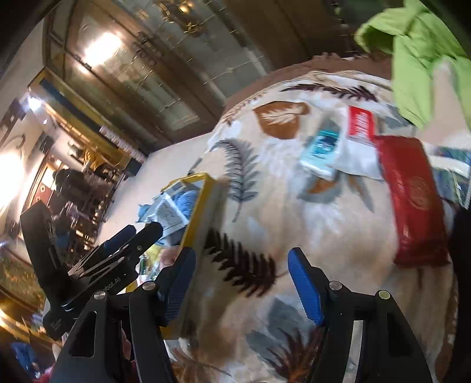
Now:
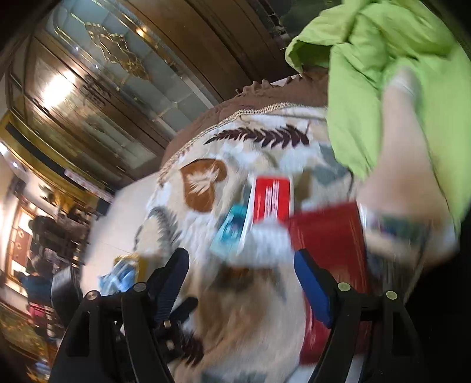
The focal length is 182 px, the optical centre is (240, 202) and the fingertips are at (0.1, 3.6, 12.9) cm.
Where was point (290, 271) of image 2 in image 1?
[375, 185]
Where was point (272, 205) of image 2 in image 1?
[363, 128]
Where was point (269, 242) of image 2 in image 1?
[360, 155]
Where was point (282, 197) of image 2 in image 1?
[370, 123]
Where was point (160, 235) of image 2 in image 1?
[229, 162]
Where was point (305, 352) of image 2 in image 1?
[398, 259]
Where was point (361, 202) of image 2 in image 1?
[425, 139]
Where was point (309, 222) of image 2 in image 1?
[395, 143]
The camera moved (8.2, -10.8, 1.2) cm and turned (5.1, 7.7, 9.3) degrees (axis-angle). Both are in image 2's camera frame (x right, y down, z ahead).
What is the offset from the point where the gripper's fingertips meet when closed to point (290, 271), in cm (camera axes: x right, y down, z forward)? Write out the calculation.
Same point in image 1: (375, 185)
Lens distortion: too large to triangulate
Depth ≈ 19.1 cm
Right of the camera ≈ 5.8 cm
Down from the camera ≈ 7.9 cm
Offset = (right, down, depth) - fingertips = (5.8, 7.9, 19.1) - (0.1, 3.6, 12.9) = (5.7, 4.3, 6.2) cm
Between the fingers? no
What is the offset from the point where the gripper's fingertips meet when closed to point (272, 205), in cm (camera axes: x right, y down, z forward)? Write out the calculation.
Same point in image 1: (363, 128)
Lens distortion: too large to triangulate
Depth ≈ 19.6 cm
Right of the camera ≈ 3.6 cm
Down from the camera ≈ 0.4 cm
Offset = (right, down, depth) - fingertips = (3.6, 0.4, 19.6) - (0.1, 3.6, 12.9) = (3.5, -3.2, 6.7) cm
Between the fingers? no
